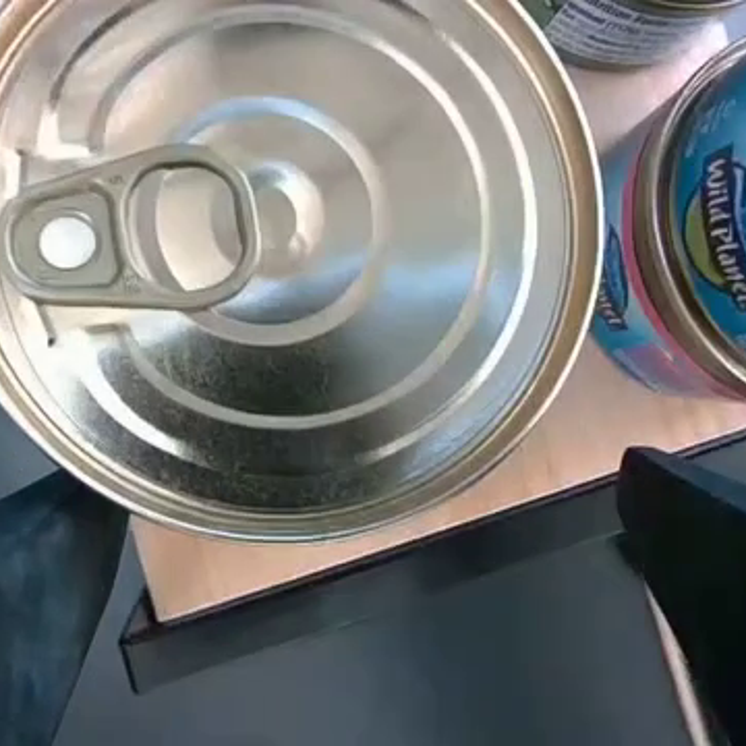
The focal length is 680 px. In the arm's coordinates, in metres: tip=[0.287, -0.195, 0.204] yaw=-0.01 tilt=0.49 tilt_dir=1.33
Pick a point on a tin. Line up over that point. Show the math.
Tin: at (272, 187)
Spot straight below the gripper: (392, 488)
Error right in the picture: about -0.021 m
Error up in the picture: about 0.042 m
Picture right, in the arm's axes = (cos(yaw), sin(yaw)) = (cos(-0.01), sin(-0.01)) = (1.000, -0.010)
Picture up, in the arm's axes = (-sin(yaw), cos(yaw)) = (0.010, 1.000)
Move = error right * picture right + error up * picture up = -0.021 * (1.000, -0.010) + 0.042 * (0.010, 1.000) = (-0.021, 0.042) m
Target = tip + move = (0.287, -0.195) + (-0.021, 0.042) = (0.266, -0.153) m
Length of the move = sqrt((-0.021)^2 + 0.042^2) = 0.047 m
Lined up to begin with (within 0.02 m)? 0.047 >= 0.02, so no
